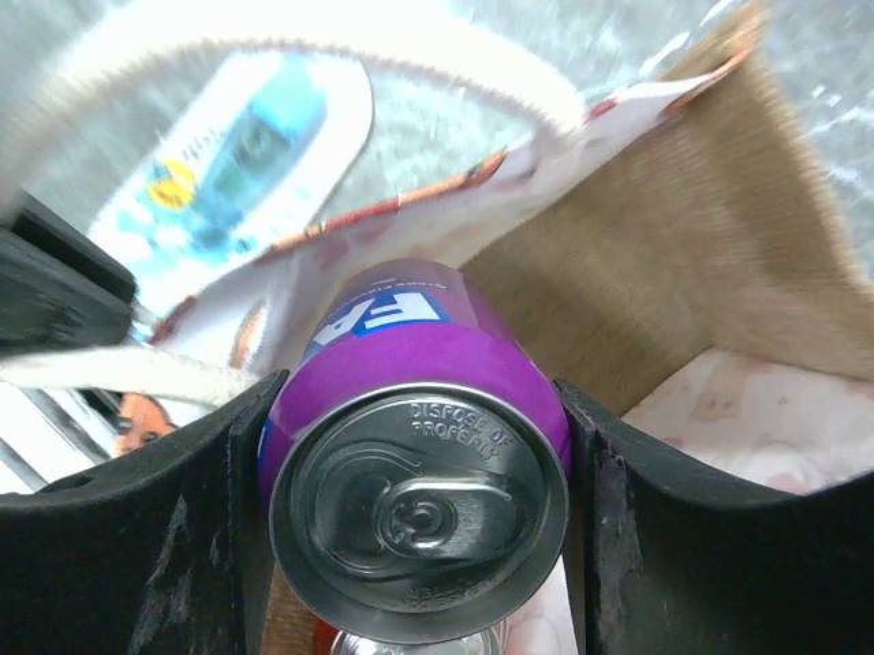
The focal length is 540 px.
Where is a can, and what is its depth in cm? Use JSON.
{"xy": [414, 450], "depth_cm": 8.6}
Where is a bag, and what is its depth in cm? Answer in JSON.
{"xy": [657, 244], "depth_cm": 22.8}
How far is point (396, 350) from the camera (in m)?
0.100
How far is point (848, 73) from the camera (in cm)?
28.8
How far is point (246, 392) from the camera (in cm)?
12.3
